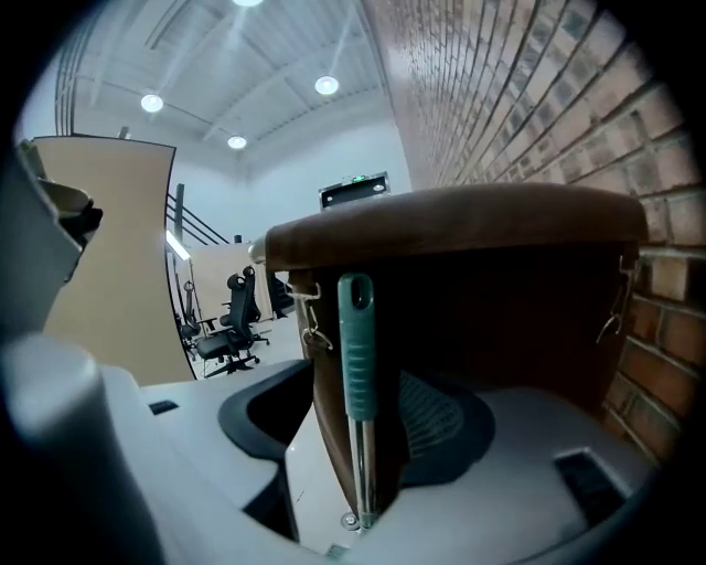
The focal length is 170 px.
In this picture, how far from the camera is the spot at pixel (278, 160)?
13.8 feet.

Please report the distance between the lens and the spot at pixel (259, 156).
14.3 feet.

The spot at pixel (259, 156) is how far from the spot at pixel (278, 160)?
3.1 feet.

